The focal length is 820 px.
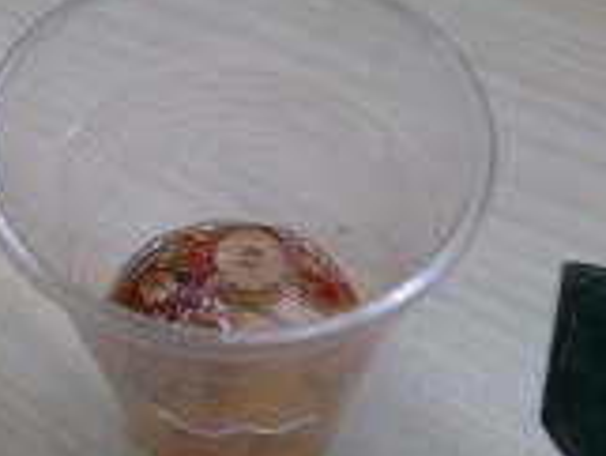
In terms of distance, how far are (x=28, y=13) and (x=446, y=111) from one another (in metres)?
0.180

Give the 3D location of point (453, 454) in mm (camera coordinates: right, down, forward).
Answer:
(32, 50, 187)

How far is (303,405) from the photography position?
139 mm

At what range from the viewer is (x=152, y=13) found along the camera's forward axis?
0.133 m

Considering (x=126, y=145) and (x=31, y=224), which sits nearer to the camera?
(x=31, y=224)

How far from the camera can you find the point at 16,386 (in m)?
0.187

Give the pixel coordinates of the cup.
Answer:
(235,209)

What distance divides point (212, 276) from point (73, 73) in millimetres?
59

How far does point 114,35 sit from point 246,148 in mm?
42

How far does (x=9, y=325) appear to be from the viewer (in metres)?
0.195

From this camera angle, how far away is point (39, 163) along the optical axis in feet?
0.421

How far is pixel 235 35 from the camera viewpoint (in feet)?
0.463

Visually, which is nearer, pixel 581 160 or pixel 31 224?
pixel 31 224

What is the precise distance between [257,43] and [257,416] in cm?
6.4

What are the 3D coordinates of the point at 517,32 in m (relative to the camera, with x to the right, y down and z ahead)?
(0.063, -0.059, 0.263)

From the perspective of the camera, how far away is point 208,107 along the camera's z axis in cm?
15.5

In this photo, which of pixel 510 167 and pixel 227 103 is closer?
pixel 227 103

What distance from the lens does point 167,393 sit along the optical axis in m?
0.130
